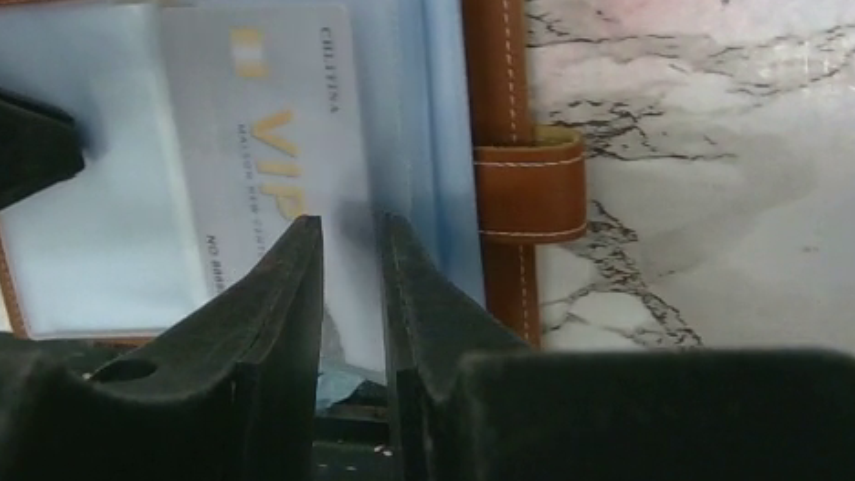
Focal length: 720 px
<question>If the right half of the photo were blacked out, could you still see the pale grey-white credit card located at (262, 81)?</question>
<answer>Yes.</answer>
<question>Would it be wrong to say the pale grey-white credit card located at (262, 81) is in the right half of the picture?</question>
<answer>Yes.</answer>
